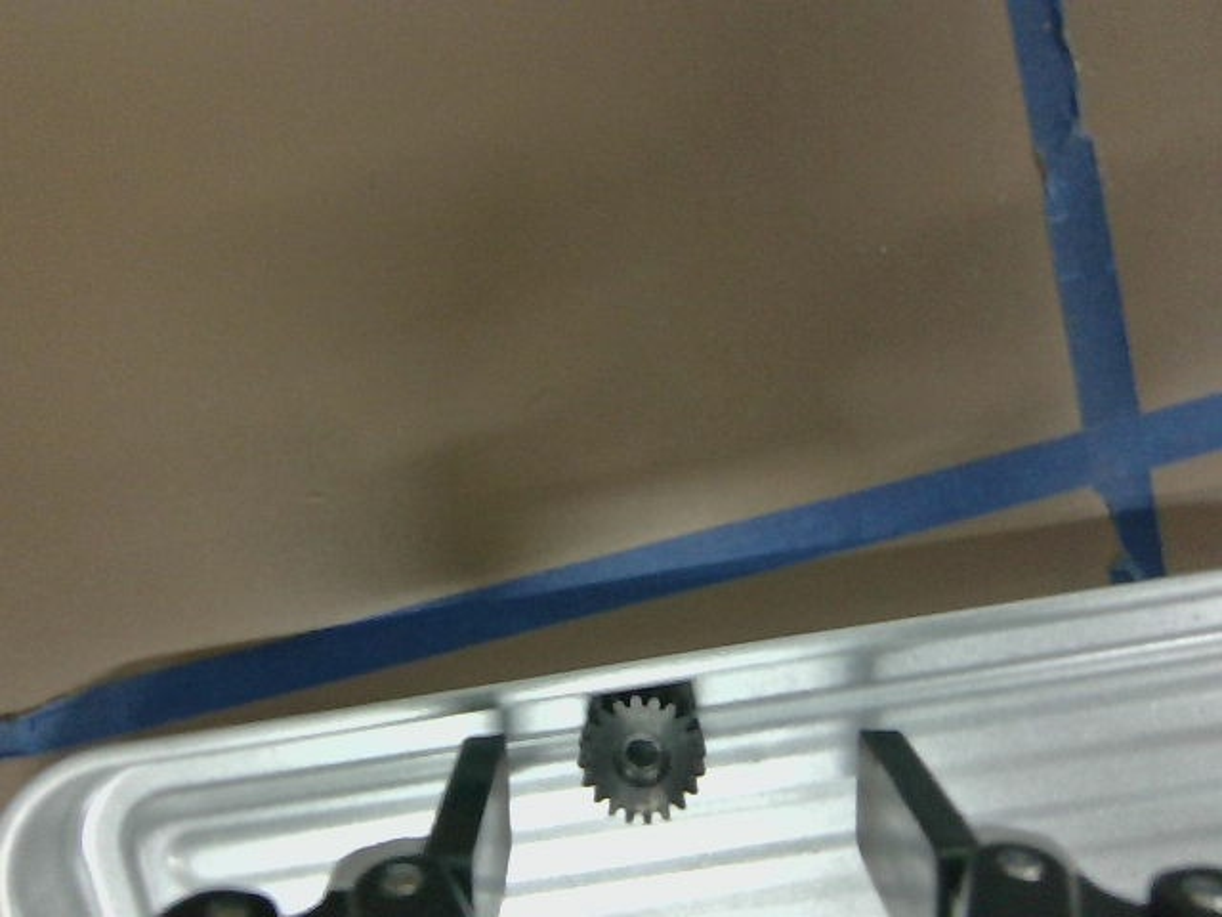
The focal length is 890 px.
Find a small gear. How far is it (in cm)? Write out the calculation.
Location: (642, 740)
Edge pixels: (579, 756), (703, 756)
Size in the image = 703 − 579 = 124 px
True size ≈ 2.1 cm
Distance = focal length × true size / size in the image = 890 × 2.1 / 124 = 15.1 cm
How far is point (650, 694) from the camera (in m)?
0.151
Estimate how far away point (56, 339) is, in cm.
15.1
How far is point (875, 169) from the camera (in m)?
0.146
